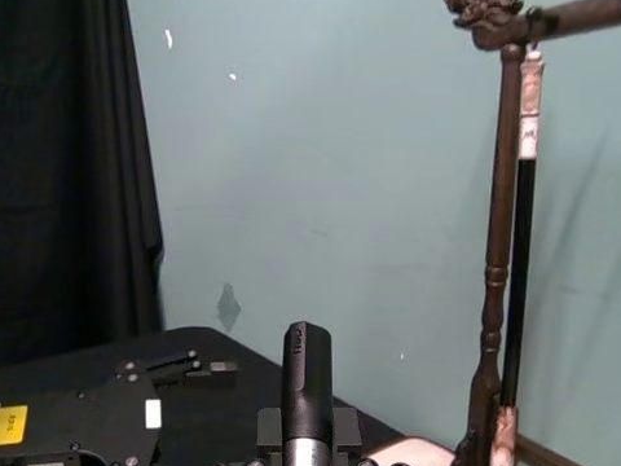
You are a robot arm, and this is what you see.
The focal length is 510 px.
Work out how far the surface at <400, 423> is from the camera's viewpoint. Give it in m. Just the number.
0.514
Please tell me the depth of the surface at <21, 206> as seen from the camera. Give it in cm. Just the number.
81.3
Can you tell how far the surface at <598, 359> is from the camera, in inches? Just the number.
14.3
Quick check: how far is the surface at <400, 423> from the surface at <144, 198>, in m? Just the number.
0.606
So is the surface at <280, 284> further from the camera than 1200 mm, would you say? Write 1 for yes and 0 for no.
0
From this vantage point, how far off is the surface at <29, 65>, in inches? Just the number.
31.7
